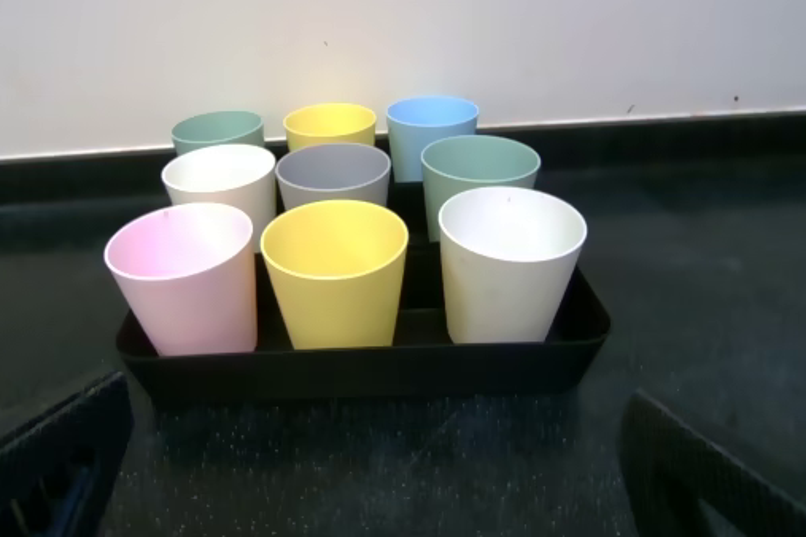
Question: If a box is put right beside the yellow cup located at 336,240 on its right-hand side in the picture, is it horizontally closer to the pink cup located at 180,251 than the yellow cup located at 336,240 is?
Answer: No

Question: Turn the picture a quarter turn counterclockwise: would the yellow cup located at 336,240 be above or below the pink cup located at 180,251?
Answer: Above

